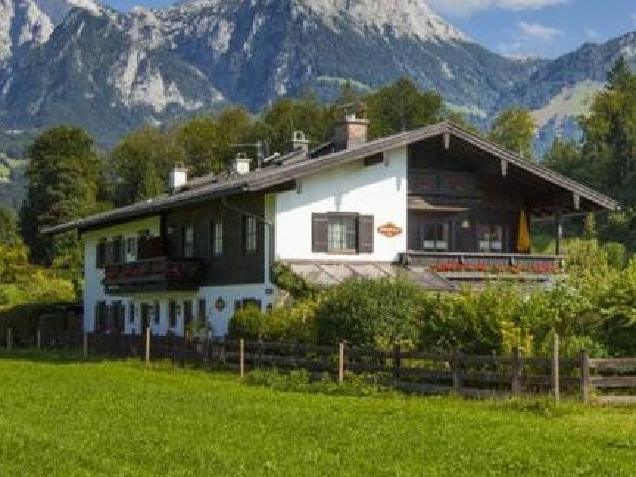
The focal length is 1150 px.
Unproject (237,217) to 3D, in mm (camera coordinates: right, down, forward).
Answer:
(-2768, -752, 40877)

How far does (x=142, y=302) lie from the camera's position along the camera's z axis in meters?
50.3

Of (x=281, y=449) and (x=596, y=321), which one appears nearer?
(x=281, y=449)

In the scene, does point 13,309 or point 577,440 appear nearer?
point 577,440

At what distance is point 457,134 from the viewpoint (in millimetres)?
39402

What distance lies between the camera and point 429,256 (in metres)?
39.4

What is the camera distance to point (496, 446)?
14889 mm

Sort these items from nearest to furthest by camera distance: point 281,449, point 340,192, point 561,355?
point 281,449 → point 561,355 → point 340,192

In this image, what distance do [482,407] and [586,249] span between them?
19.2 metres

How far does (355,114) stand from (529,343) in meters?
24.0

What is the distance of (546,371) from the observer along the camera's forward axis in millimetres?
22258

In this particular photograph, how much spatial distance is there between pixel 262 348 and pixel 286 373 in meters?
2.11

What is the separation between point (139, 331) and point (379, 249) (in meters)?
15.0

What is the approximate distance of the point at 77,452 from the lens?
47.9ft

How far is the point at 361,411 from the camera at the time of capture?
2020cm

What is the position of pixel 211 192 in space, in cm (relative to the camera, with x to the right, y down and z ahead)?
(-354, -156, 3920)

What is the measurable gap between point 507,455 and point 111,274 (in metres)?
37.5

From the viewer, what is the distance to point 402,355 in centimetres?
2491

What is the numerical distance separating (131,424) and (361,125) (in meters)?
27.6

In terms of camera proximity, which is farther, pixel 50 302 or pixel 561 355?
pixel 50 302

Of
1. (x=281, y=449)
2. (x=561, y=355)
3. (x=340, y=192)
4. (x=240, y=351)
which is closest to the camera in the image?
(x=281, y=449)

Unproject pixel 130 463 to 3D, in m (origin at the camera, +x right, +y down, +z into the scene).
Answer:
(-2.16, 2.60, 13.74)

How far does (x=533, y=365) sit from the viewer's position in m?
22.5
